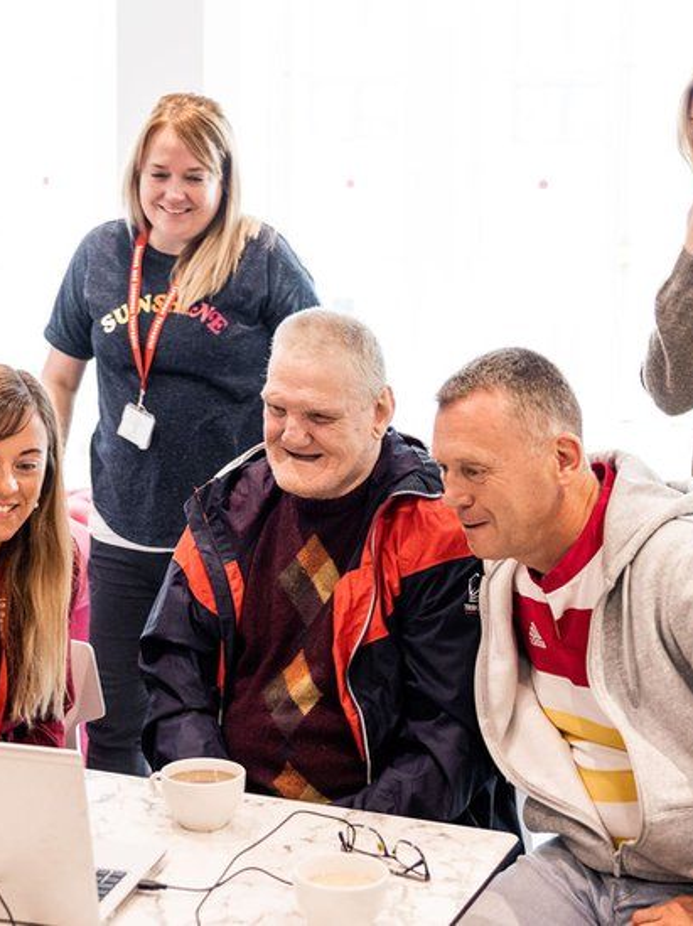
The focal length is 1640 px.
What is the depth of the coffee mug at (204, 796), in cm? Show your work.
Opposite edges: (153, 784), (244, 784)
Physical size ≈ 11.8 cm
Size in the image = 244 - 153 = 91 px
Depth = focal length × physical size / size in the image = 1640 × 11.8 / 91 = 212.7 cm
